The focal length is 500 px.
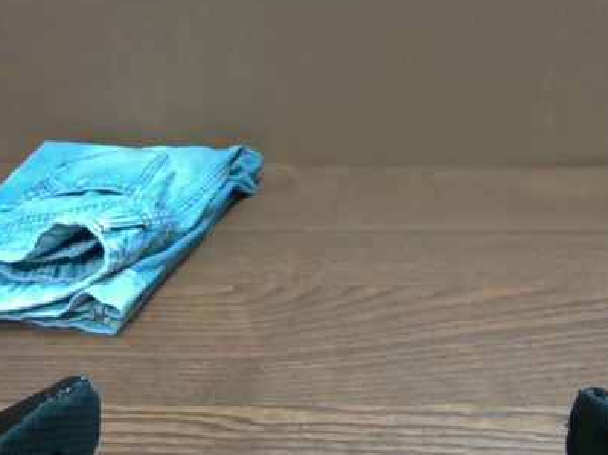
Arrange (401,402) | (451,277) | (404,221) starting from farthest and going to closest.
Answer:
(404,221)
(451,277)
(401,402)

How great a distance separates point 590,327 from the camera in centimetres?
34.6

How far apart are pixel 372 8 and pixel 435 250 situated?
265 millimetres

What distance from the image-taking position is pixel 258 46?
1.794 ft

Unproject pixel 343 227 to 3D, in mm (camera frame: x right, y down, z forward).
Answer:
(40, 0, 483)

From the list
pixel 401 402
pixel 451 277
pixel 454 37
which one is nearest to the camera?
pixel 401 402

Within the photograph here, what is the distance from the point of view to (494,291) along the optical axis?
0.388 m

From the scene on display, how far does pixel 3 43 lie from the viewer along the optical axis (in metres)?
0.572

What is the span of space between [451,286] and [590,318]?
4.12 inches

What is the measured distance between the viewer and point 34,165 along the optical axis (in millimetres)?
540

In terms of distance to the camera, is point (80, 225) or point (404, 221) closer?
point (80, 225)

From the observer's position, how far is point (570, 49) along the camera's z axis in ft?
1.714

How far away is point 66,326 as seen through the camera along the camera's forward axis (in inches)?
14.40

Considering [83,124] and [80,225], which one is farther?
[83,124]

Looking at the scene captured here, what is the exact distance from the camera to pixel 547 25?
1.673 ft

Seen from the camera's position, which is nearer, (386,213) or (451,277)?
(451,277)

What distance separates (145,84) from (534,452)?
531mm

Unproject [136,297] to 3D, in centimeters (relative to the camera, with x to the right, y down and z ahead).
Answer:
(-11.8, 5.0, 36.1)

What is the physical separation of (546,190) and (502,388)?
315mm

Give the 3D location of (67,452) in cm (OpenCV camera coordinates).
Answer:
(-4.1, 3.9, 8.8)

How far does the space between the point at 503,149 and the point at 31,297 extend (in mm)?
517

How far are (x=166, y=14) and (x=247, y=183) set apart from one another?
199mm

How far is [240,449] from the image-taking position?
0.274 meters
